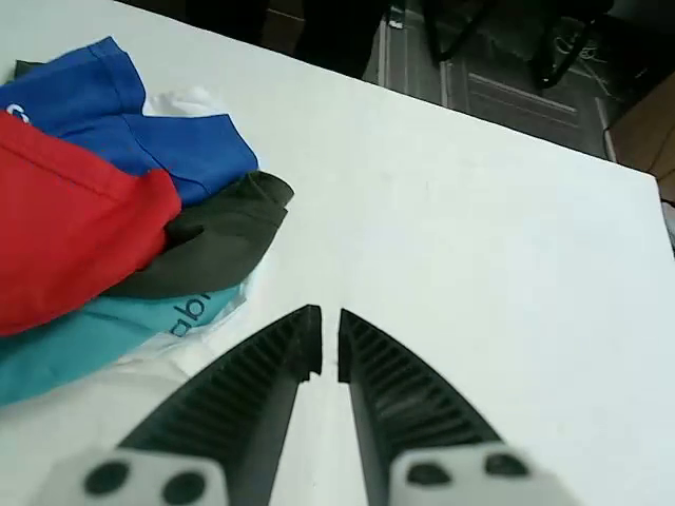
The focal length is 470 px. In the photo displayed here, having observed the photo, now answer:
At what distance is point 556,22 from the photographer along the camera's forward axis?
1.83 metres

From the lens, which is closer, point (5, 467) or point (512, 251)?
point (5, 467)

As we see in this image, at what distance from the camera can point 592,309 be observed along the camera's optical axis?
0.45 m

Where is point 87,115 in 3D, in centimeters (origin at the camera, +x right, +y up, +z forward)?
(-16.9, 8.9, 30.9)

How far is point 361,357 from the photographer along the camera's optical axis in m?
0.12

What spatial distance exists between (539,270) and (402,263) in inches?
5.47

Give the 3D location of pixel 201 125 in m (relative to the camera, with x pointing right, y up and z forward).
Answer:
(-0.104, 0.091, 0.339)

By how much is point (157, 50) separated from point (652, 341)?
53.7 centimetres

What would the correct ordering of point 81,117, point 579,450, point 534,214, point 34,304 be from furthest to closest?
point 534,214, point 579,450, point 81,117, point 34,304

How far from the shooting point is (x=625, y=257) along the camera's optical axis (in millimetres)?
489

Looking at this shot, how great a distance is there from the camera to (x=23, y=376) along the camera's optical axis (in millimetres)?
256

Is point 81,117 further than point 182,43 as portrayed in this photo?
No

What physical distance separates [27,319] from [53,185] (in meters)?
0.07

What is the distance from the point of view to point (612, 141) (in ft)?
5.89

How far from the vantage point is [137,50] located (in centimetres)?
43.7

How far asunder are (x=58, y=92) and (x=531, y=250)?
404 millimetres

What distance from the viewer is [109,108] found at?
0.31 metres

